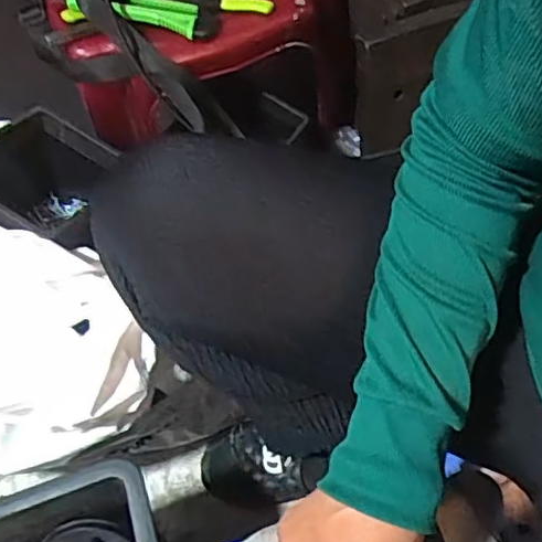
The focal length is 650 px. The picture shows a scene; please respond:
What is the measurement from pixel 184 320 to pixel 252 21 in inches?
14.94

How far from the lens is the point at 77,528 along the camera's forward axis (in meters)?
0.569

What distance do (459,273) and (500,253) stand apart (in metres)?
0.034

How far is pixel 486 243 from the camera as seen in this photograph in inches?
14.83

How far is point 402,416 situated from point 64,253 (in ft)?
1.173

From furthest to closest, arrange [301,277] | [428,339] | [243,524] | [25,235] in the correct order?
[243,524] > [25,235] > [301,277] > [428,339]

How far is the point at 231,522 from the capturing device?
2.489ft

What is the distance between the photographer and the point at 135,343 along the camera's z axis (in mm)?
583

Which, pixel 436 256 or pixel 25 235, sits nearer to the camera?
pixel 436 256

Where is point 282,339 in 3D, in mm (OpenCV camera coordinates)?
(9, 50, 474)

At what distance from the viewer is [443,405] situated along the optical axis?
0.372m

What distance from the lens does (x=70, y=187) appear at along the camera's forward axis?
0.727 meters

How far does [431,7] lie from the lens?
2.260ft

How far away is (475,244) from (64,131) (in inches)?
18.57

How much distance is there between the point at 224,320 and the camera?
1.534ft

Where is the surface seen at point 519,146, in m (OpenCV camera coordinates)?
(0.132, -0.066, 0.330)

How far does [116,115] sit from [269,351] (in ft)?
1.285

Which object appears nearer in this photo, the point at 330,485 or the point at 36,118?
the point at 330,485

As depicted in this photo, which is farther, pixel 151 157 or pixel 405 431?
pixel 151 157

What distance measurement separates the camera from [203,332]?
1.569ft

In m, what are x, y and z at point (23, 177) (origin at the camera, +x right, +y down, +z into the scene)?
(-0.249, -0.096, 0.700)

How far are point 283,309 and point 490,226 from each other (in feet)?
0.520

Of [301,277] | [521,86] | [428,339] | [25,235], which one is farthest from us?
[25,235]
